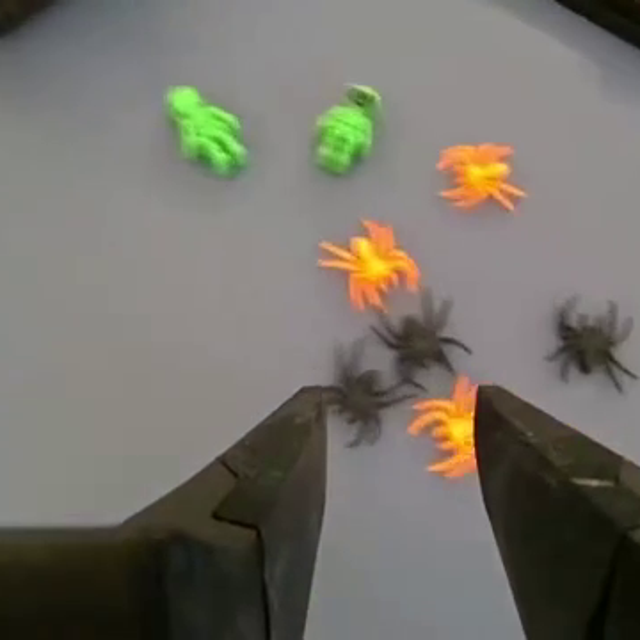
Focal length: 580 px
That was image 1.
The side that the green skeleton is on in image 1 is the left.
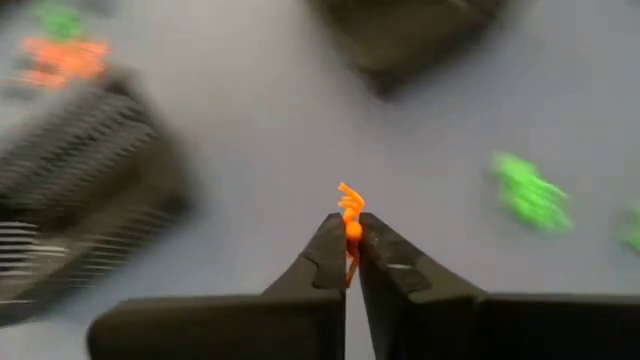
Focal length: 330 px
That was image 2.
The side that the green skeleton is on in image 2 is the right.
